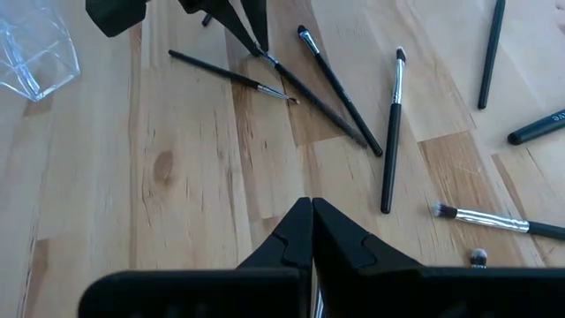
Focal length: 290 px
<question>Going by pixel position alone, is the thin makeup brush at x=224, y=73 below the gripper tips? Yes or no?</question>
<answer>No</answer>
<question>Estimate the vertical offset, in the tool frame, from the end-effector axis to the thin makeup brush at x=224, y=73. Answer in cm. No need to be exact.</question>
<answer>Up 4 cm</answer>
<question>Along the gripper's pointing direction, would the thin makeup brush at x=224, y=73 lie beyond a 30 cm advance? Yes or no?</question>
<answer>No</answer>
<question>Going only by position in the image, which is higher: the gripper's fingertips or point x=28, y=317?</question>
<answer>The gripper's fingertips</answer>
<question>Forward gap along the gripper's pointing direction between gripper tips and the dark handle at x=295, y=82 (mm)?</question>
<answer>151 mm</answer>
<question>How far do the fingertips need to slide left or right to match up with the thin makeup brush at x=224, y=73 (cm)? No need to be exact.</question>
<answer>Left 7 cm</answer>
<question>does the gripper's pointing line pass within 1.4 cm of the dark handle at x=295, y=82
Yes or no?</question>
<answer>No</answer>
